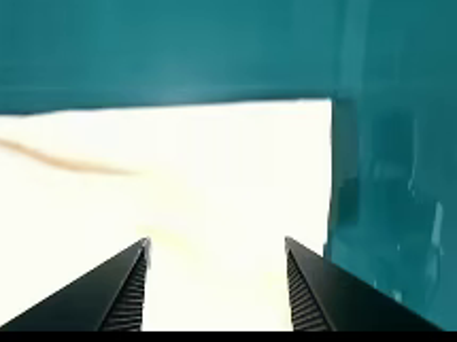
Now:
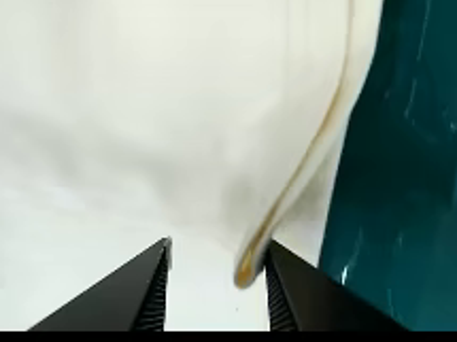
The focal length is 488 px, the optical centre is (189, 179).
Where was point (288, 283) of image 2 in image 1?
on the gripper
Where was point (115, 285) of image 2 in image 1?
on the gripper
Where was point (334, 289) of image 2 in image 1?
on the gripper
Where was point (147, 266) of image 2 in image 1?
on the gripper
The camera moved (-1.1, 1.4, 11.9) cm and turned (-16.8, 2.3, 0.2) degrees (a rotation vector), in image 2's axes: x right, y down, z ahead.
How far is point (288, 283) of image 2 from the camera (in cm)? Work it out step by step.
Match in image 1: it moves with the camera, so can't triangulate
Depth ≈ 13.4 cm
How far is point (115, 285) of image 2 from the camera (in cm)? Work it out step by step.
Match in image 1: it moves with the camera, so can't triangulate
Depth ≈ 12.7 cm
